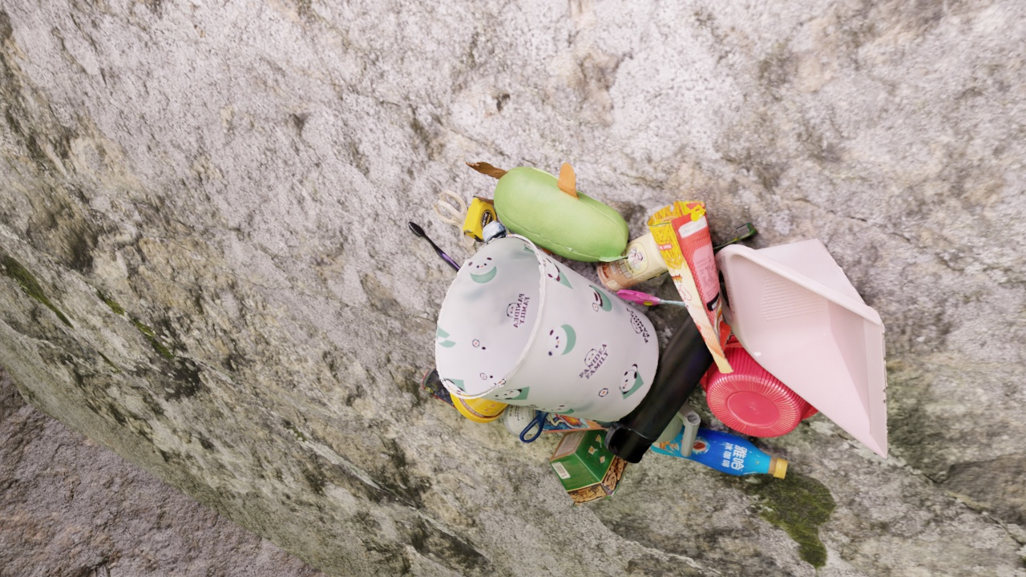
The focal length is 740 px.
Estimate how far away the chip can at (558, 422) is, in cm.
134.6
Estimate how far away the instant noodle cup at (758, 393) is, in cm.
109.2
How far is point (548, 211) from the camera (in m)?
0.962
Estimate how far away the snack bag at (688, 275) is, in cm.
94.2
